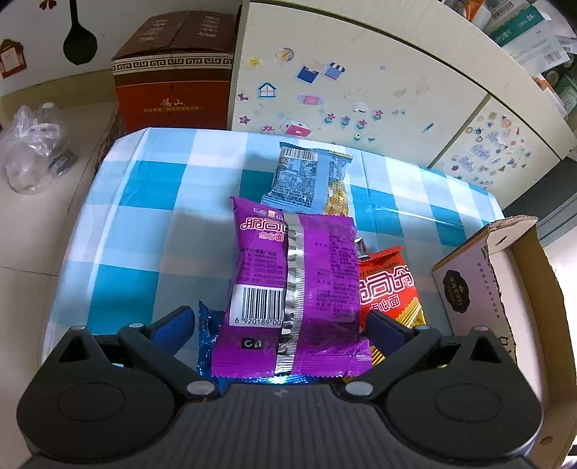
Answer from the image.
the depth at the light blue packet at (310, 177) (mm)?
205

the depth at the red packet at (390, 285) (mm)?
186

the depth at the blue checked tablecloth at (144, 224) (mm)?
202

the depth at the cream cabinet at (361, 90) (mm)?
221

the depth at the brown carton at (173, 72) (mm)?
339

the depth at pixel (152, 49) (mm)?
297

